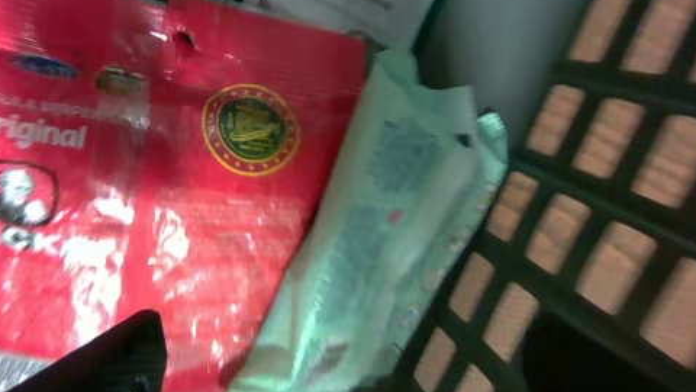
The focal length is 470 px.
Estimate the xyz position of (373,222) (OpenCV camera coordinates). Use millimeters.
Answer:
(8, 8, 148)

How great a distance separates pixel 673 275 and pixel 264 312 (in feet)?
0.389

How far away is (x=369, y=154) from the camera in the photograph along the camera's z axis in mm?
137

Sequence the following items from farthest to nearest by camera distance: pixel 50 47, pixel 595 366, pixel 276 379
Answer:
1. pixel 276 379
2. pixel 50 47
3. pixel 595 366

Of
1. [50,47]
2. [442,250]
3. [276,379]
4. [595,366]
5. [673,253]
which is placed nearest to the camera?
[595,366]

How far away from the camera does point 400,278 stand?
0.174m

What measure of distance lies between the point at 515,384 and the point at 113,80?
15.7 centimetres

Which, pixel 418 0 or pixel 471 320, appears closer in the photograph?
pixel 418 0

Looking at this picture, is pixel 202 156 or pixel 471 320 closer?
pixel 202 156

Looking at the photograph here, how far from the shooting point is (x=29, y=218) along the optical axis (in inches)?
4.53

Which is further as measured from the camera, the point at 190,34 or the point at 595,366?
the point at 190,34

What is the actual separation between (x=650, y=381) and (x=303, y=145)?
10.2cm

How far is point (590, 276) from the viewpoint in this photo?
150mm

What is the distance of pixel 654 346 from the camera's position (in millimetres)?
131

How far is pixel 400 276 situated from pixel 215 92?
9.2cm

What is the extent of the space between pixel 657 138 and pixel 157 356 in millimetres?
149

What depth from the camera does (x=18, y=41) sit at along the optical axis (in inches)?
4.27

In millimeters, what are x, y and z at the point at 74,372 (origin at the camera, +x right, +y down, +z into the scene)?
(-40, 26, 69)

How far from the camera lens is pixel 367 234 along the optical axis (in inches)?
5.87

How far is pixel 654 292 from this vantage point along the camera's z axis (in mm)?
134

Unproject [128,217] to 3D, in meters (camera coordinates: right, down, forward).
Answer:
(-0.058, 0.005, 0.124)

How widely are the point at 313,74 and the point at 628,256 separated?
0.109m

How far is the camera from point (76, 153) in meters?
0.114
